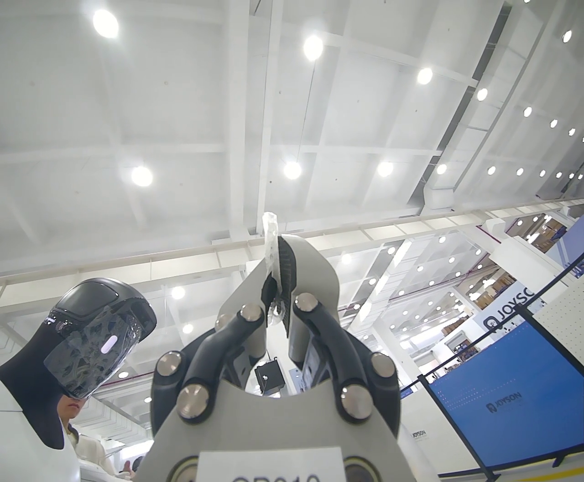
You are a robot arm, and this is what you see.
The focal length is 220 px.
Between the spot at (207,201) and the spot at (492,181), the lens is nearest to the spot at (207,201).
The additional distance from the camera to the spot at (260,13), beyond the spot at (95,325), is 8.5 ft.
Seen from the camera, the spot at (301,158) lies at a depth of 14.8 ft.
The camera sees the spot at (268,63) at a depth of 10.8 ft.
The spot at (240,151) appears at a camera distance of 12.7 ft.
